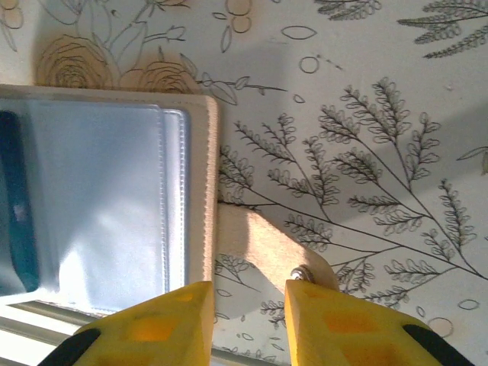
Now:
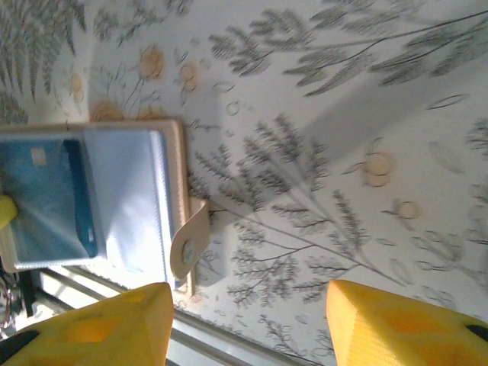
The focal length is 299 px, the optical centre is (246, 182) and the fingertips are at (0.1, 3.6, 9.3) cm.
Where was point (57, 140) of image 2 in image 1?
out of view
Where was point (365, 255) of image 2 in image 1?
[465, 257]
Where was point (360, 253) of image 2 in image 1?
[460, 254]
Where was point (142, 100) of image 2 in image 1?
[147, 38]
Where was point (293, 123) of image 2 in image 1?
[399, 93]
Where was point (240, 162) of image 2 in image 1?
[310, 140]
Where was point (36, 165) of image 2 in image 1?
out of view
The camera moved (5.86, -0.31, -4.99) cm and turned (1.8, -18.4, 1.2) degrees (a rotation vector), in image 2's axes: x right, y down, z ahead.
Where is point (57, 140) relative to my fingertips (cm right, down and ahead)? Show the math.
Match in image 1: out of view, so can't triangulate
Estimated depth: about 19.0 cm
Right of the camera: about -12.2 cm
Down from the camera: about -2.7 cm
Offset = (right, down, depth) - fingertips = (-12.2, -2.7, 19.0) - (0.1, 3.6, 9.3) = (-12.3, -6.3, 9.7) cm
Between the fingers? no
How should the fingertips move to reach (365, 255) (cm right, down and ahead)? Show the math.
Match in image 1: (465, 257)
Lens distortion: small
Corrected for the turn = (465, 257) rotated by (-1.8, 18.4, -1.2) degrees = (674, 291)
Disparity in x = 674 - 365 = 309 px
Pixels from centre = 674 - 246 = 428 px
Depth = (focal length * move right - pixels from centre * move ahead) / disparity = (299 * 5.86 - 428 * (-4.99)) / 309 = (1752.14 - (-2135.72)) / 309 = 3887.86 / 309 = 12.6 cm
Right of the camera = (x - centre x) * depth / focal length = (365 - 246) * 12.6 / 299 = 5.0 cm
Down from the camera = (y - centre y) * depth / focal length = (255 - 182) * 12.6 / 299 = 3.1 cm
Offset = (right, down, depth) - fingertips = (5.0, 3.1, 12.6) - (0.1, 3.6, 9.3) = (4.9, -0.5, 3.3) cm
Between the fingers? no
